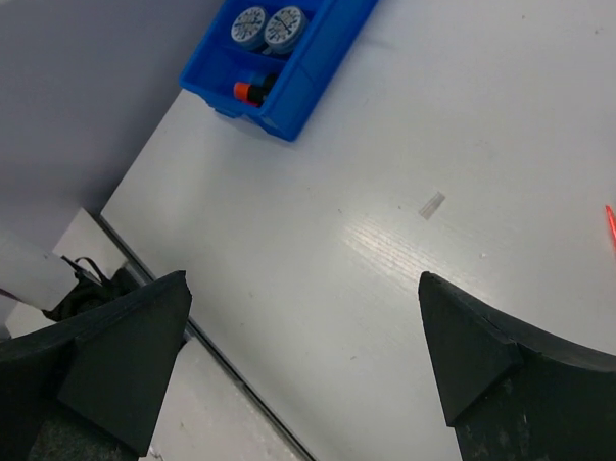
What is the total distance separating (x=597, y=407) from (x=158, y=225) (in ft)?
2.201

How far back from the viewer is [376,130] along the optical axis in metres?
0.514

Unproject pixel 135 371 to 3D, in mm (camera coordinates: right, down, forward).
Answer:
(-46, 38, 107)

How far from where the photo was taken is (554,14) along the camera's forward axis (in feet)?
1.460

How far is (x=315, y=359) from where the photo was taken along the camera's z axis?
46.1 centimetres

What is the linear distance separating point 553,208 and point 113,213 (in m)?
0.687

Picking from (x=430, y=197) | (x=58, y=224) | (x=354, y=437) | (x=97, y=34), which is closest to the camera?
(x=354, y=437)

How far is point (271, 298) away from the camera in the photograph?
51.5cm

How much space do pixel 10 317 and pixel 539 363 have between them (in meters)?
0.943

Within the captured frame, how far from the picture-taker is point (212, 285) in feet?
1.864

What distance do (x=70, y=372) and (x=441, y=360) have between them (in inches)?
3.82

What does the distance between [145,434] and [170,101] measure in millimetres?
777

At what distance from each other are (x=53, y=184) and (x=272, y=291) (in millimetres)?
481

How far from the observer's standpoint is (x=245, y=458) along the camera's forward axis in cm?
46.1

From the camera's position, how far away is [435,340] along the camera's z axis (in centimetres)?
12.8

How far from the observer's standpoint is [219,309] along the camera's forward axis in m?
0.550

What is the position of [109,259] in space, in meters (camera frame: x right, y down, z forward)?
(-0.336, 0.049, 0.685)

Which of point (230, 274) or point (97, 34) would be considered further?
point (97, 34)

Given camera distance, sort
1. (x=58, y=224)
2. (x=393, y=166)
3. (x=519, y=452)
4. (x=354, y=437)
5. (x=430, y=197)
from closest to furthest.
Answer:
(x=519, y=452) < (x=354, y=437) < (x=430, y=197) < (x=393, y=166) < (x=58, y=224)

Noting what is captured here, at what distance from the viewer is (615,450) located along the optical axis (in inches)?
2.13

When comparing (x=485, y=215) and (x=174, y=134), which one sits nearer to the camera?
(x=485, y=215)

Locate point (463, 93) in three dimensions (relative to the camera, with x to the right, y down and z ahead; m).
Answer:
(0.185, -0.164, 0.470)
